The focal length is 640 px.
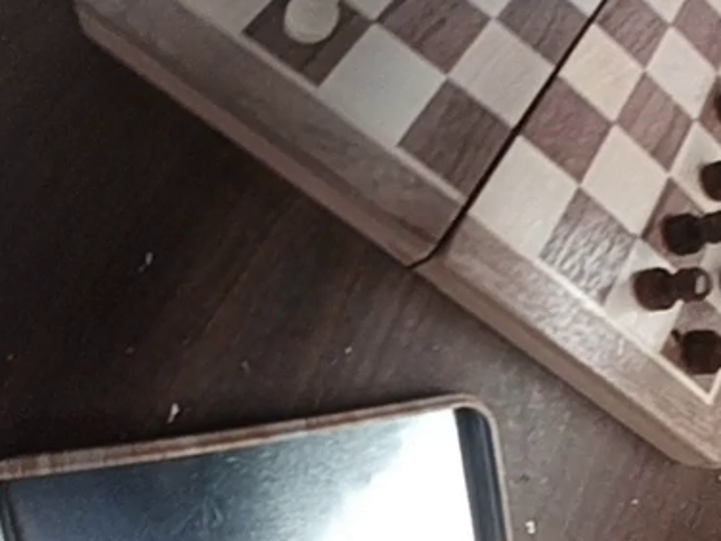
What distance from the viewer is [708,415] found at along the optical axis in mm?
211

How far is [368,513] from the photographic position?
20.2cm

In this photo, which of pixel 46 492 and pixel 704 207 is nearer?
pixel 46 492

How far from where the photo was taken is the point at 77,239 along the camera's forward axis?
194 millimetres

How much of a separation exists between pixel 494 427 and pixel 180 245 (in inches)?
4.80

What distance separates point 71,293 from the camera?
7.54 inches

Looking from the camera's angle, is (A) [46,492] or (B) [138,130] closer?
(A) [46,492]

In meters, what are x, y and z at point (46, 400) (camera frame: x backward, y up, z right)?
(-0.185, -0.039, -0.100)

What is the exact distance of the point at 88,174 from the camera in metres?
0.197

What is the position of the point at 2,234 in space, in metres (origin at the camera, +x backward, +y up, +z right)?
(-0.188, 0.013, -0.116)

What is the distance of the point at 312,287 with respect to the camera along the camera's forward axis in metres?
0.210

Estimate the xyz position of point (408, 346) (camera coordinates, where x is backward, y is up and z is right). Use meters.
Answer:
(-0.214, -0.026, 0.016)

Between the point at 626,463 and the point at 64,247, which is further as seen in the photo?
the point at 626,463

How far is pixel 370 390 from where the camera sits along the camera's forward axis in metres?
0.210

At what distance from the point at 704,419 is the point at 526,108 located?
13.2 cm

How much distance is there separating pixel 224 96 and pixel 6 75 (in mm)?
83

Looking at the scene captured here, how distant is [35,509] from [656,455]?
22.9 cm

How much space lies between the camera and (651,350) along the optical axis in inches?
8.18

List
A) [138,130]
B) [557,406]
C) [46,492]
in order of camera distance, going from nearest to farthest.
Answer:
[46,492], [138,130], [557,406]

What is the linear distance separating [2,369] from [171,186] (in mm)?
80

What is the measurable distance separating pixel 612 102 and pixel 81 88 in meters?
0.186

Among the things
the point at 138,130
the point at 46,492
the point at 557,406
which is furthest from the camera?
the point at 557,406

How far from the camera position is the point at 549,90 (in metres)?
0.210
